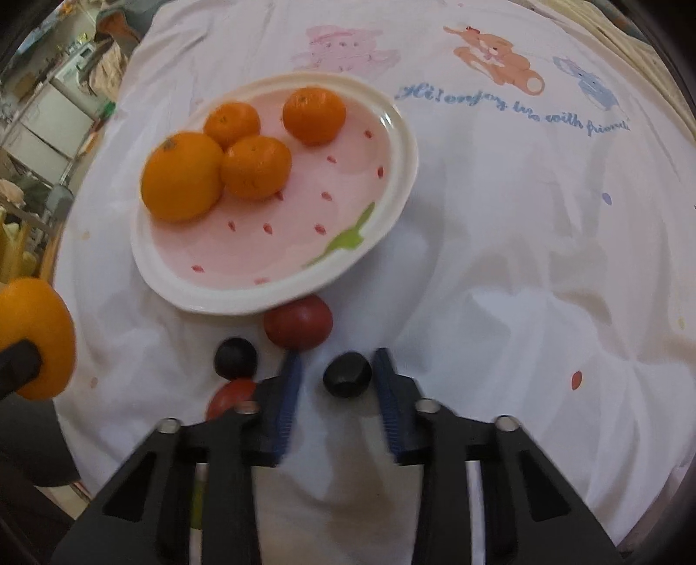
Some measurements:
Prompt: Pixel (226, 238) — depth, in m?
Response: The depth is 0.161 m.

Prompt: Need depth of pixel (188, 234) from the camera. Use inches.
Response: Looks like 6.4 in.

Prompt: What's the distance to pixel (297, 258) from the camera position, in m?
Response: 0.145 m, roughly.

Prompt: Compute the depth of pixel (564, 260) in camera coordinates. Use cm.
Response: Pixel (564, 260) sits about 12.0 cm away.

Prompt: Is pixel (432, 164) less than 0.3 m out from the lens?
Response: yes

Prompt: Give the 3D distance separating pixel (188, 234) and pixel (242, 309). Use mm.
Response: Just about 87 mm.

